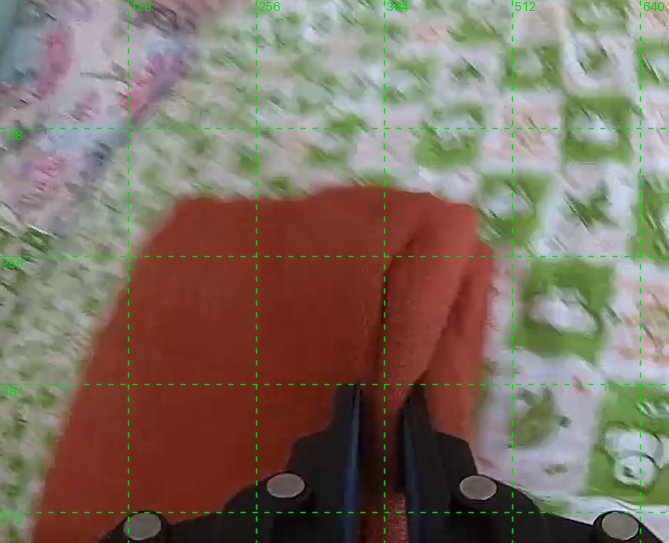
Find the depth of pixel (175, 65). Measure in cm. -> 55.5 centimeters
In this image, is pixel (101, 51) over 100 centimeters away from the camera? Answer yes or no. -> no
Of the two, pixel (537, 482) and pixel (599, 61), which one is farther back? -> pixel (599, 61)
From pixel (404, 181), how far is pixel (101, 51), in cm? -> 50.1 centimeters
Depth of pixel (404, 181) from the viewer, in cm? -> 24.7 centimeters
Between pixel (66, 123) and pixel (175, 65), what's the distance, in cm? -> 16.4 centimeters
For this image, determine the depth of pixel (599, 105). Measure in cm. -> 19.6 centimeters
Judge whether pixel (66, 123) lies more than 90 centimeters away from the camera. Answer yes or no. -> no
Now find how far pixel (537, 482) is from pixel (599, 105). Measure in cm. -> 18.1 centimeters
